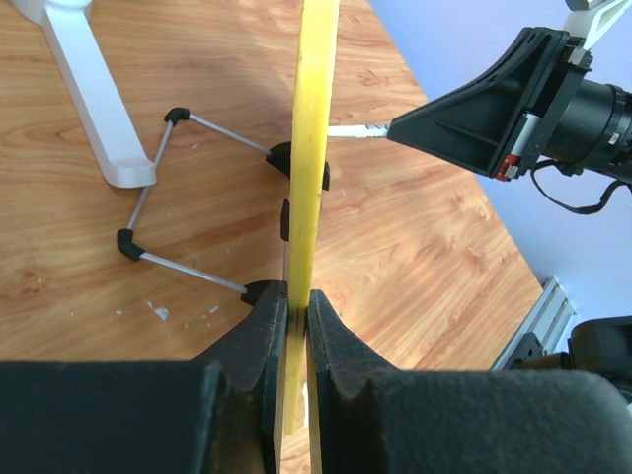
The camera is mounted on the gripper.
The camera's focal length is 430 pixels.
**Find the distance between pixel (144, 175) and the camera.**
12.4 in

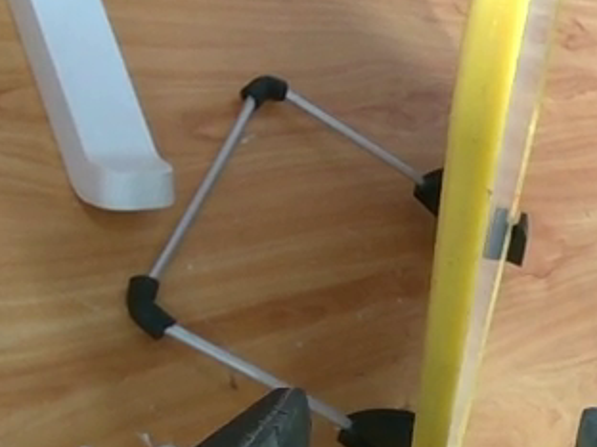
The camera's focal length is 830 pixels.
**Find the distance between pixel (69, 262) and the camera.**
12.7 in

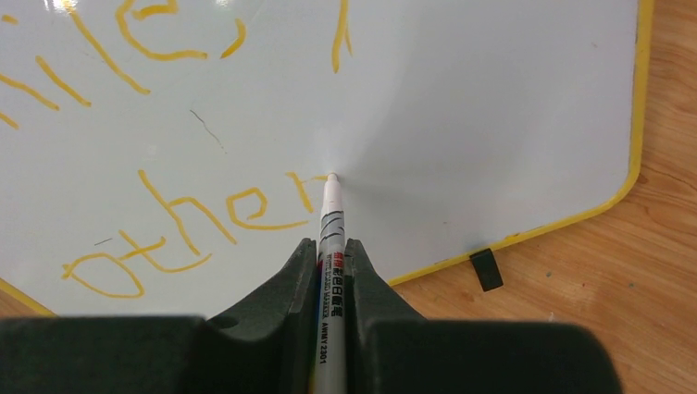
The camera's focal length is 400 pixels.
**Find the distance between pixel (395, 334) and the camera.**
1.4 in

